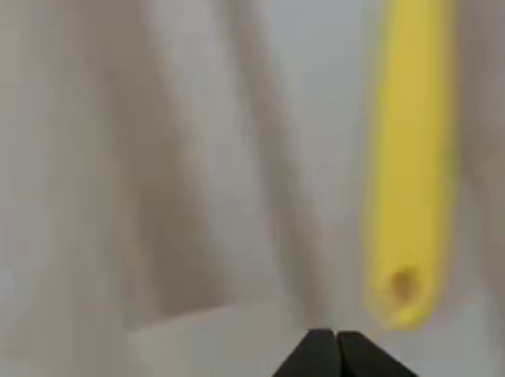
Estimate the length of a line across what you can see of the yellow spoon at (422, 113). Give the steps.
Real size ≈ 1.7 cm
Endpoints: (376, 110), (451, 115)
Size in pixels = √((451 − 376)² + (115 − 110)²) = 75 px
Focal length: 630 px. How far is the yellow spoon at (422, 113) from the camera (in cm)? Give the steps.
Depth = focal length × real size ÷ size in pixels = 630 × 1.7 ÷ 75 = 14.3 cm
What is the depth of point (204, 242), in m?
0.157
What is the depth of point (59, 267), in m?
0.164
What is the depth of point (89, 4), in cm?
15.7
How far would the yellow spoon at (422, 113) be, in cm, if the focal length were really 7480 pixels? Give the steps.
Depth = focal length × real size ÷ size in pixels = 7480 × 1.7 ÷ 75 = 169.5 cm
